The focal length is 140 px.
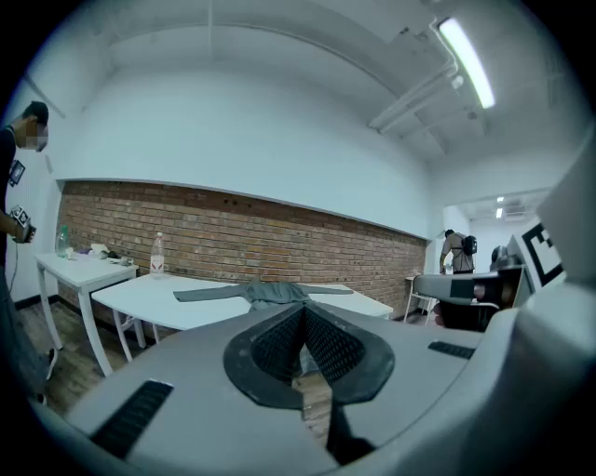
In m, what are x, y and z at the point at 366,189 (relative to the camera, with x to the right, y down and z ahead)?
(0.700, -0.510, 1.388)

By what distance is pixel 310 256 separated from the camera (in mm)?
1282

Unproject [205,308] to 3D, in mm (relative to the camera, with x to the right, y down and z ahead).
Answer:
(-450, 339, 542)

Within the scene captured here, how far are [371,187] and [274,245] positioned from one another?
1208 millimetres

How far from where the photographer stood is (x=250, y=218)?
1097 millimetres

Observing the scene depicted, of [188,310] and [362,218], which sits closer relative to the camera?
[188,310]

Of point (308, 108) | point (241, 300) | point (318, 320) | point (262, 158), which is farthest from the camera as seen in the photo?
point (308, 108)

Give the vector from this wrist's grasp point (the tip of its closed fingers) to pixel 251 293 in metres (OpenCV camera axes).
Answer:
(-0.303, 0.289, 0.672)

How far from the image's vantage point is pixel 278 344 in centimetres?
7.4

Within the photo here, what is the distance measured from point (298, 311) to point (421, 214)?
2697 mm

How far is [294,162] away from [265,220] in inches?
21.73

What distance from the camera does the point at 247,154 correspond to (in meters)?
0.96

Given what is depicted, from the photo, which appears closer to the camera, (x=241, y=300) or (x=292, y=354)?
(x=292, y=354)

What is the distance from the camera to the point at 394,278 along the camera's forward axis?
1.75 meters

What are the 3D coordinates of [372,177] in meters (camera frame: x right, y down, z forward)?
(0.822, -0.683, 1.439)

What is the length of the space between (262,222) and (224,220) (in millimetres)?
300

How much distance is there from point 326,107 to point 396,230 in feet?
5.63

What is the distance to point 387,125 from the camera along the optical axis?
4.739 ft

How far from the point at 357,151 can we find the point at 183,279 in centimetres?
201.3

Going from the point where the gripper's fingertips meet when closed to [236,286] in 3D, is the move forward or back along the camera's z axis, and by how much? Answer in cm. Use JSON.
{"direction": "forward", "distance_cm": 77.6}

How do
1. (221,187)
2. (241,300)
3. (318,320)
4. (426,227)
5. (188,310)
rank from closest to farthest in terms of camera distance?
(318,320) → (188,310) → (241,300) → (221,187) → (426,227)

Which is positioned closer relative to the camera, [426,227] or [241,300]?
[241,300]

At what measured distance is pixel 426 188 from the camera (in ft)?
6.66

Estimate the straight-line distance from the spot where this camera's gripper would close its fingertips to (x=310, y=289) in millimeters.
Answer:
989

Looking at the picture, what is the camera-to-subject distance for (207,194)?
974 millimetres

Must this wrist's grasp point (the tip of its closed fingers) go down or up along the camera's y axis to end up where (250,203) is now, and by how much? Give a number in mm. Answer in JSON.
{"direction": "up", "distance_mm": 329}

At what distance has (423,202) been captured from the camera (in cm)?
193.8
